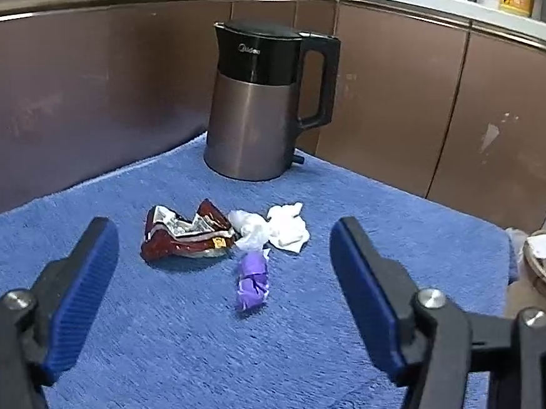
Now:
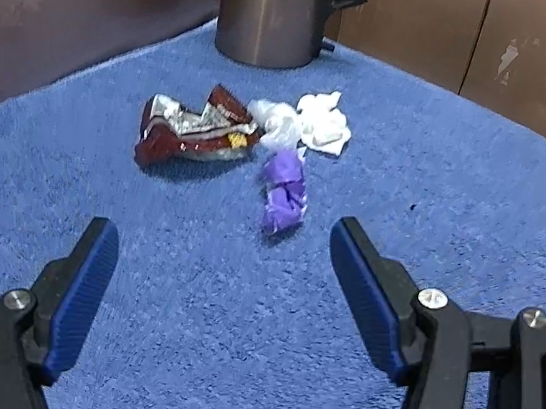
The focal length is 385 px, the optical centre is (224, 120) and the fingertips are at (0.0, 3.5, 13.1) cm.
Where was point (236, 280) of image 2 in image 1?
[215, 341]
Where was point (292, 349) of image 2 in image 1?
[253, 387]
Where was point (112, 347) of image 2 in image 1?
[127, 383]
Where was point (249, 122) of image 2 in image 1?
[229, 229]
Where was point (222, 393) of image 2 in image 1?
out of view
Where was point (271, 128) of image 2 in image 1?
[245, 234]
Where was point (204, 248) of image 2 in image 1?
[193, 319]
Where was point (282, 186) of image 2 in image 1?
[250, 277]
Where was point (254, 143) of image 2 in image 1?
[231, 245]
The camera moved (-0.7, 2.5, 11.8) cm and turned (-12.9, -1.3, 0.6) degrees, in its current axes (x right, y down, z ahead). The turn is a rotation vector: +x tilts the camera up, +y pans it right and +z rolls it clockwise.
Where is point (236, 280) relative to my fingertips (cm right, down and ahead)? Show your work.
Same point in image 1: (215, 341)
Lens distortion: too large to triangulate
Depth ≈ 25.0 cm
Right of the camera ≈ 0.8 cm
Down from the camera ≈ 11.1 cm
From the fingertips = (right, down, depth) - fingertips = (0.8, 11.1, 25.0) - (0.0, 3.5, 13.1) = (0.8, 7.6, 11.9) cm
Would the fingertips close on that exact spot? no
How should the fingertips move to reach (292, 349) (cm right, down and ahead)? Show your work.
Same point in image 1: (253, 387)
Lens distortion: too large to triangulate
Depth ≈ 20.6 cm
Right of the camera ≈ 4.2 cm
Down from the camera ≈ 14.3 cm
From the fingertips = (right, down, depth) - fingertips = (4.2, 14.3, 20.6) - (0.0, 3.5, 13.1) = (4.2, 10.8, 7.5) cm
Would the fingertips close on that exact spot? no
